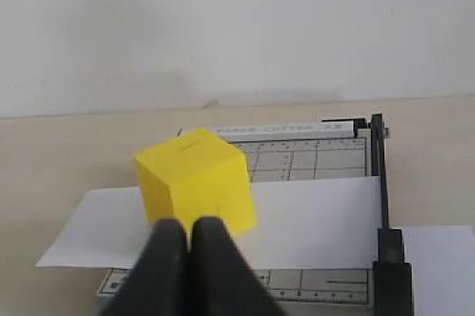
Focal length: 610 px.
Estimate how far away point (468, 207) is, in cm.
48.5
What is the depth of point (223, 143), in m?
0.44
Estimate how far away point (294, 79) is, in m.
0.71
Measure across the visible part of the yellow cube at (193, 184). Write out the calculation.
True size ≈ 8.1 cm
Edge pixels: (142, 192), (251, 176)
Apparent size = √((251 - 142)² + (192 - 176)²) = 110 px
